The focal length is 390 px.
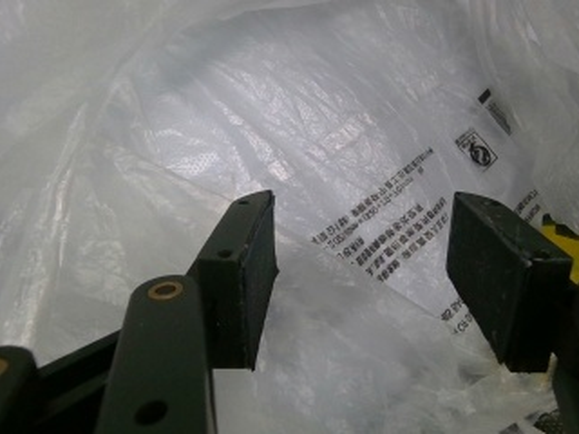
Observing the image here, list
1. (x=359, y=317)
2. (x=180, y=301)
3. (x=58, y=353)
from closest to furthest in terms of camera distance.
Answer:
(x=180, y=301) < (x=58, y=353) < (x=359, y=317)

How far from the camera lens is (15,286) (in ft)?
0.364

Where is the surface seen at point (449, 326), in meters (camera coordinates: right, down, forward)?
(0.061, 0.042, 0.145)

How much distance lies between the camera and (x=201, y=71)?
0.160 m

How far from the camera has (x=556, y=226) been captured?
170mm

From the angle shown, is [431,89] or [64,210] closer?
[64,210]

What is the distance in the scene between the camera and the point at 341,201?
156 mm

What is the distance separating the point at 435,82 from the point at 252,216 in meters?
0.163

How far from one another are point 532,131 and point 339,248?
13.5cm

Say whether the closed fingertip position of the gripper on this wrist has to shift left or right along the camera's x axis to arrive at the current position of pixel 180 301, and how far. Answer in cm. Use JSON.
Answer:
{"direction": "left", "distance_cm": 3.7}

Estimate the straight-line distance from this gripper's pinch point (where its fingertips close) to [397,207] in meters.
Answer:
0.060

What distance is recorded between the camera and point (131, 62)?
151mm

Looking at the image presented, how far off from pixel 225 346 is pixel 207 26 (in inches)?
5.63

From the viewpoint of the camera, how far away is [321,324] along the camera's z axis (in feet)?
0.430

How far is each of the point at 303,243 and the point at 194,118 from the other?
62mm

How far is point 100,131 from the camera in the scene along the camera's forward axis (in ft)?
0.445

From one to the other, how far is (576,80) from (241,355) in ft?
0.705

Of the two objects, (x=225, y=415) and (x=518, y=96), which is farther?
(x=518, y=96)

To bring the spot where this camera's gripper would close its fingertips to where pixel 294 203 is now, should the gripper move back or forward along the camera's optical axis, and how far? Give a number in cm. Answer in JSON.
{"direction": "forward", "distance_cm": 3.9}

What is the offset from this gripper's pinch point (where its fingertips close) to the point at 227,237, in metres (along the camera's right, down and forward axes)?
(-0.032, 0.002, -0.030)

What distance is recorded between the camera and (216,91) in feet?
0.518

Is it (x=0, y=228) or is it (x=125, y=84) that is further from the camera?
(x=125, y=84)

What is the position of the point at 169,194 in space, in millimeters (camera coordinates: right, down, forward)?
(-39, -7, 132)

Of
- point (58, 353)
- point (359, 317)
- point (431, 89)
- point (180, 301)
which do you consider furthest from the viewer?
point (431, 89)

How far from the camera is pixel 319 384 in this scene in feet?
0.402

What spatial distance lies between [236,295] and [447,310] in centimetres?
11.0

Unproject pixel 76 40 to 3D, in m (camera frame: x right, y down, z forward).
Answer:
(-0.076, -0.063, 0.147)
